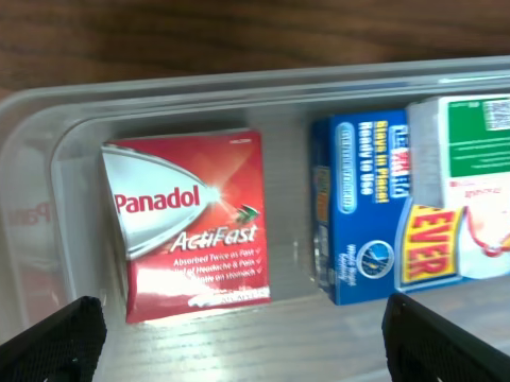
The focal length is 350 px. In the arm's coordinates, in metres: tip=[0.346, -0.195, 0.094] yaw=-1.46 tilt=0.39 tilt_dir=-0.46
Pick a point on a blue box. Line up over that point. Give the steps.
Blue box: at (401, 245)
Spot straight below the gripper: (202, 248)
Gap right in the image ≈ 0.108 m
Gap up in the image ≈ -0.006 m
Image right, in the arm's axes = (cos(yaw), sin(yaw)) = (cos(-1.46), sin(-1.46)) = (0.111, -0.994)
Image up, in the arm's axes = (-sin(yaw), cos(yaw)) = (0.994, 0.111)
Move = gap right · image right + gap up · image up = 0.108 · (0.111, -0.994) + (-0.006) · (0.994, 0.111) = (0.006, -0.108) m
Goal = tip + move = (0.346, -0.195) + (0.006, -0.108) = (0.352, -0.303) m
Distance to move = √(0.006² + (-0.108)²) = 0.108 m
Lined up to begin with (within 0.02 m)? 0.108 ≥ 0.02, so no
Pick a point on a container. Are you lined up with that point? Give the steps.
Container: at (300, 339)
Spot straight below the gripper: (202, 248)
Gap right in the image ≈ 0.067 m
Gap up in the image ≈ -0.076 m
Image right, in the arm's axes = (cos(yaw), sin(yaw)) = (cos(-1.46), sin(-1.46)) = (0.111, -0.994)
Image up, in the arm's axes = (-sin(yaw), cos(yaw)) = (0.994, 0.111)
Move = gap right · image right + gap up · image up = 0.067 · (0.111, -0.994) + (-0.076) · (0.994, 0.111) = (-0.068, -0.075) m
Goal = tip + move = (0.346, -0.195) + (-0.068, -0.075) = (0.278, -0.270) m
Distance to move = √((-0.068)² + (-0.075)²) = 0.101 m
Lined up (within 0.02 m)? 0.101 ≥ 0.02, so no
